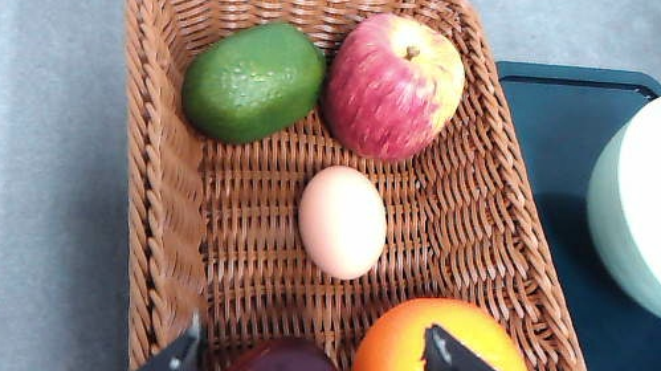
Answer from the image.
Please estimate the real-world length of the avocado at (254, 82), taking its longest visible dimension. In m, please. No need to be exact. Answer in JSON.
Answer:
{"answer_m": 0.08}
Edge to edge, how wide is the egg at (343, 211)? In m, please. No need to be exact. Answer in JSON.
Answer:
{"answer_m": 0.04}
